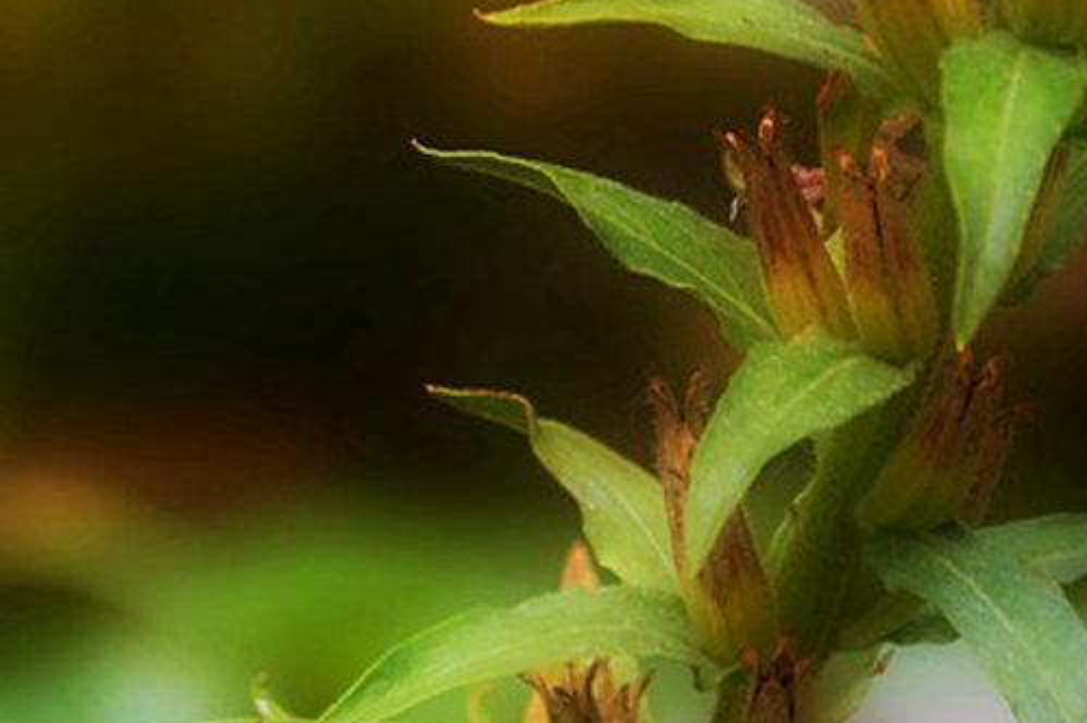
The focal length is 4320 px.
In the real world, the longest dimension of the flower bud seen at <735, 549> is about 2.8cm.
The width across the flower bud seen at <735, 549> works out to 0.7cm.
